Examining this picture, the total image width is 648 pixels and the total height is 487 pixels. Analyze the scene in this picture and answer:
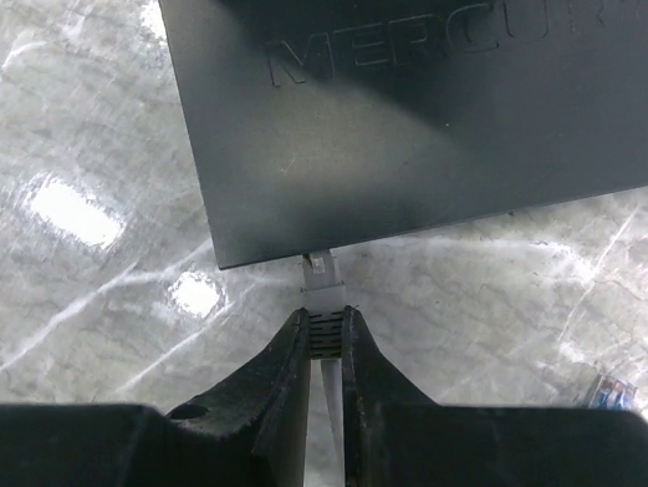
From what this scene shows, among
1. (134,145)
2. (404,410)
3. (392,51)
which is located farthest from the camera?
(134,145)

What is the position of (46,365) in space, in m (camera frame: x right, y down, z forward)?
(-0.090, 0.040, 0.161)

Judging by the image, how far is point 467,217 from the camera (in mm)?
133

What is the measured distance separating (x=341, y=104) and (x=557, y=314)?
10.2cm

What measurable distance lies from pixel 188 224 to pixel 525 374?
0.12 m

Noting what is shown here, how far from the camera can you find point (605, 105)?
130 mm

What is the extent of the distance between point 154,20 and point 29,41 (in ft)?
0.12

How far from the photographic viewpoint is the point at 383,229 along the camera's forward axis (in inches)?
5.24

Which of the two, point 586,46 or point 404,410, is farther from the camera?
point 586,46

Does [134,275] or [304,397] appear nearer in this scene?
[304,397]

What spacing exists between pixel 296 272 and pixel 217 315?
0.03 metres

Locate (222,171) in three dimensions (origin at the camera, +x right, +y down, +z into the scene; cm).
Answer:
(-2.7, -1.9, 13.1)

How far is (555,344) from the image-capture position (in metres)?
0.16

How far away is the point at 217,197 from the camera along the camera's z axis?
132mm

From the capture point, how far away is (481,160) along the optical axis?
5.16 inches

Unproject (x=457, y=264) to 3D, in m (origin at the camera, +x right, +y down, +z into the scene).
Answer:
(0.044, 0.007, 0.161)

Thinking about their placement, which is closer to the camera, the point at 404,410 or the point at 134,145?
the point at 404,410

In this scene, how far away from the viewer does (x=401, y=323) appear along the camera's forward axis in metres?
0.16

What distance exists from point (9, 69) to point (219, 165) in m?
0.08

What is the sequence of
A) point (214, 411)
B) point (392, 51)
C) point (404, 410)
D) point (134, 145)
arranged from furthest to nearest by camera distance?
point (134, 145), point (392, 51), point (214, 411), point (404, 410)

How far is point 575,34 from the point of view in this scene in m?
0.13

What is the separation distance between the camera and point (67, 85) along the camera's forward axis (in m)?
0.15

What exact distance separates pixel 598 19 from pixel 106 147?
14.6cm
